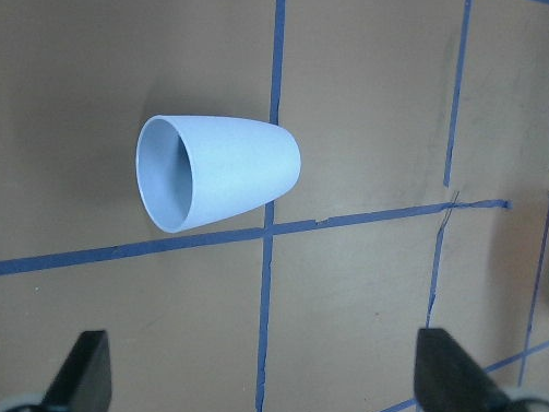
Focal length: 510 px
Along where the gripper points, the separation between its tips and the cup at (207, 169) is 17.3 cm.
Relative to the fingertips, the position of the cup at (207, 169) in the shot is higher.
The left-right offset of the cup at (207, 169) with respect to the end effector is 2.6 cm to the left.
